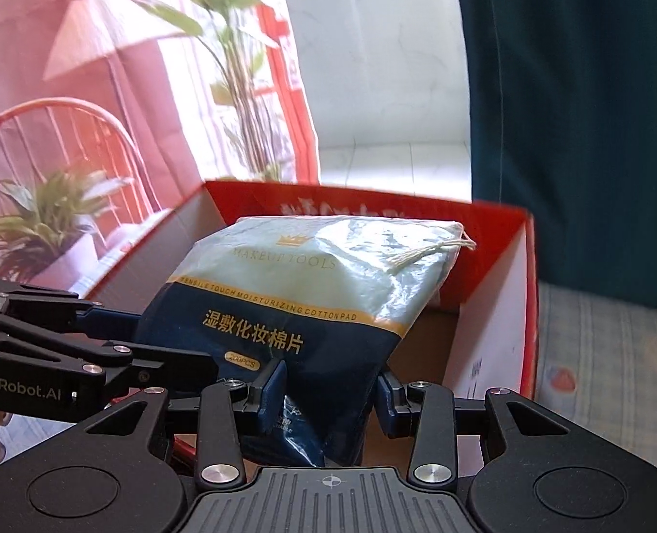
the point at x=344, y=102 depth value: 180 cm
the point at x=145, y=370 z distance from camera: 12 cm
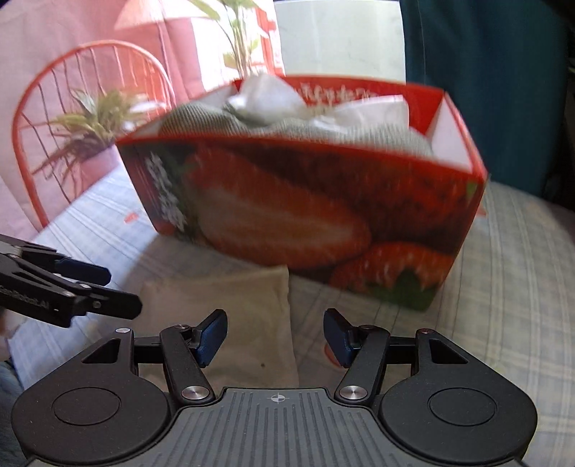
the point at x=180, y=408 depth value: 5 cm
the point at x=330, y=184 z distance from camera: 15 cm
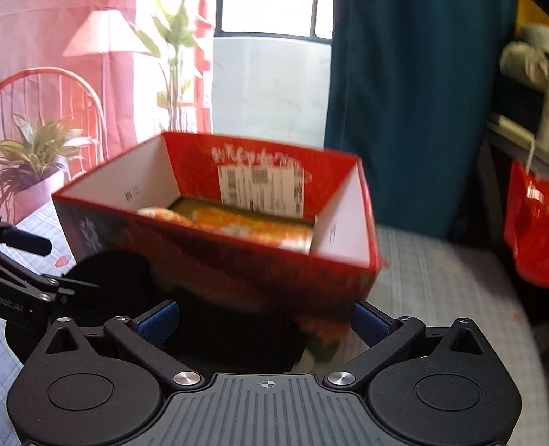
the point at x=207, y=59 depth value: 82 cm
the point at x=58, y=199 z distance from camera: 19 cm
